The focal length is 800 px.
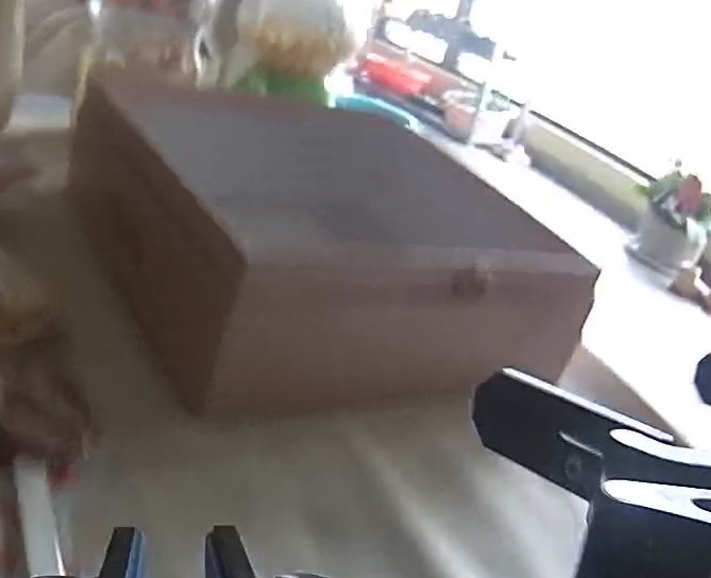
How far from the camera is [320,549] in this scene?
0.778 ft

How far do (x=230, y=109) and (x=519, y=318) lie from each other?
0.664 ft

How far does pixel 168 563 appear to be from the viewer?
0.694 ft

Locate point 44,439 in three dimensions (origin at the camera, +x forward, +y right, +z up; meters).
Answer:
(0.222, -0.093, -0.045)

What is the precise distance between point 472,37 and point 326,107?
10.860 feet

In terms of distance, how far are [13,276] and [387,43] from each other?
4.028m

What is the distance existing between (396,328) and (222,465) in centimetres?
9.7

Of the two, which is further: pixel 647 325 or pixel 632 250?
pixel 632 250

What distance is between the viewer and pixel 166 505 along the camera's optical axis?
23.2 centimetres

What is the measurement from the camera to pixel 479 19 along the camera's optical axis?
3.589m

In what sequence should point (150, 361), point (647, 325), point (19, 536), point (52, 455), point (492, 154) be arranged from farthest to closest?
1. point (492, 154)
2. point (647, 325)
3. point (150, 361)
4. point (52, 455)
5. point (19, 536)

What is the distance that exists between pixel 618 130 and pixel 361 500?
3172 mm

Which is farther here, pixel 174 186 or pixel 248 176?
pixel 248 176

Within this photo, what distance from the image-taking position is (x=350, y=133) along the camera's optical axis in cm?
48.2

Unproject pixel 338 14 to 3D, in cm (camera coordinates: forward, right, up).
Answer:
(51.3, -0.5, 18.5)

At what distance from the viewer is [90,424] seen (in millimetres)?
251

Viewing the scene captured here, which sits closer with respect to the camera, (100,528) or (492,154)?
(100,528)

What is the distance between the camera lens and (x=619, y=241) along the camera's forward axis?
9.136 ft

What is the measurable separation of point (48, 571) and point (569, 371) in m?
0.293

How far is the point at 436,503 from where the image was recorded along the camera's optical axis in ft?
0.903

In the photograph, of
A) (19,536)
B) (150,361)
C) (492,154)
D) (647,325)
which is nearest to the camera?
(19,536)

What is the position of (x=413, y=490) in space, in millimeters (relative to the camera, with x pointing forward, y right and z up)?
(279, 23, -71)

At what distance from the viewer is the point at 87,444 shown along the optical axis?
24.3cm
